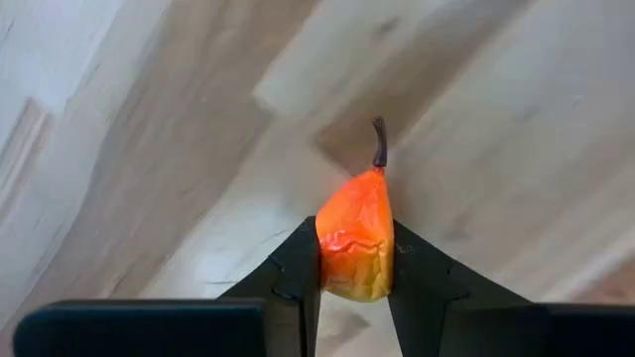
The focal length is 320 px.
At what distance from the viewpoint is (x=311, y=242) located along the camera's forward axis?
0.09 m

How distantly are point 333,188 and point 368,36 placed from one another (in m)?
0.05

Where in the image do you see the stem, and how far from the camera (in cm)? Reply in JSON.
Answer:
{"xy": [380, 145], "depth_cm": 10.2}

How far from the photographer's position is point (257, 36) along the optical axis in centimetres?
9.3

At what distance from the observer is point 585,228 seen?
0.11m

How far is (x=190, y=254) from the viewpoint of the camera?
0.389ft

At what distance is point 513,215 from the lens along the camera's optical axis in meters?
0.11

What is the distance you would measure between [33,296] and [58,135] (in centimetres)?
7.1

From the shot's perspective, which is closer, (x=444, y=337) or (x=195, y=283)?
(x=444, y=337)

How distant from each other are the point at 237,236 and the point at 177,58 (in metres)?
0.06

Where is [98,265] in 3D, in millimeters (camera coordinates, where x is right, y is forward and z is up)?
(-85, 122, -32)

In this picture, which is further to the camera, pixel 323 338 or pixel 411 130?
pixel 323 338

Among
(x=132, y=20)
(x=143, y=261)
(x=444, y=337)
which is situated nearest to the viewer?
(x=444, y=337)

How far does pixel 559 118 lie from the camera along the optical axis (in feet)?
0.32

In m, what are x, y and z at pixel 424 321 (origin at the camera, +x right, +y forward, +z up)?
(0.022, 0.068, -0.030)

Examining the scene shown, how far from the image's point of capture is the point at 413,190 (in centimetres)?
10.7

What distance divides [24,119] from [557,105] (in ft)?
0.55

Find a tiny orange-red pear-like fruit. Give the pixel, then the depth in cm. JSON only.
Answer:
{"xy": [354, 230], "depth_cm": 8.5}

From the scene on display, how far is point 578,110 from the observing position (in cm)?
9.6
